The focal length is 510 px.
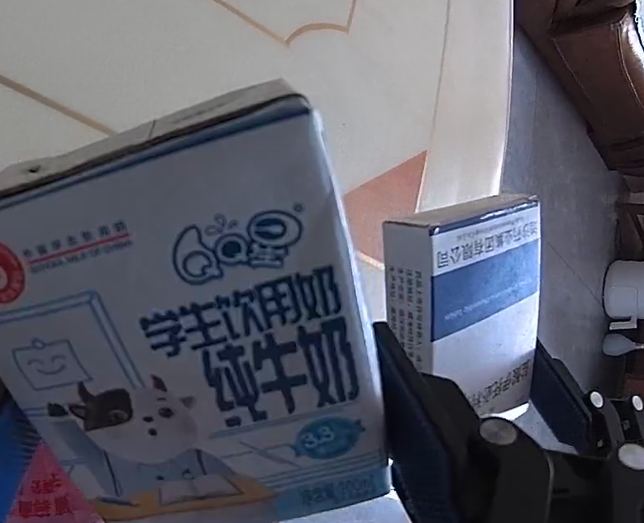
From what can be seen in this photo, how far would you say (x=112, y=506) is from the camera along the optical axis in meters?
0.091

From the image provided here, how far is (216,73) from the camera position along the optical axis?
253mm

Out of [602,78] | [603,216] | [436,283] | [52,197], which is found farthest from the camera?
[603,216]

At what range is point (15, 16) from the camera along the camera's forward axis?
181 millimetres

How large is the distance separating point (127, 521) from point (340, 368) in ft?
0.193

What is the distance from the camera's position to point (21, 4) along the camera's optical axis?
0.599 feet

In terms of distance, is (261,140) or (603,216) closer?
(261,140)

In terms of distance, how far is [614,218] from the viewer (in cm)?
209.2

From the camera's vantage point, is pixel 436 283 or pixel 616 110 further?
pixel 616 110

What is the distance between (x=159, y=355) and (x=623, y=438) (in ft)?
0.596

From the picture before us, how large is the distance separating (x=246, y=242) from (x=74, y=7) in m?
0.205

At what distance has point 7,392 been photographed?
0.257ft

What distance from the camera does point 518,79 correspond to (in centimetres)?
143.7

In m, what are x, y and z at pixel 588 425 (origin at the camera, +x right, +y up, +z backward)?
(0.109, -0.067, -0.176)

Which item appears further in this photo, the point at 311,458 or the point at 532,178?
the point at 532,178

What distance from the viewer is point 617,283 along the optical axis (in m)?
1.927

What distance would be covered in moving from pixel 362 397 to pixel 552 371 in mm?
134

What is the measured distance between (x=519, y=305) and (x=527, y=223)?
2.8cm

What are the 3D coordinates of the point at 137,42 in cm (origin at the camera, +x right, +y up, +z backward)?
(-8.9, 10.9, -22.3)

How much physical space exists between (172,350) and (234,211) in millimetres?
25

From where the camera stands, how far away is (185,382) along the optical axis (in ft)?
0.260

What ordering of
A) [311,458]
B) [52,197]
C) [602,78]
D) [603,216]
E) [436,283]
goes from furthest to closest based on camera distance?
[603,216], [602,78], [436,283], [311,458], [52,197]

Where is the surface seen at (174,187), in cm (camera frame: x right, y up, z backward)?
(-1.9, 1.0, -6.5)
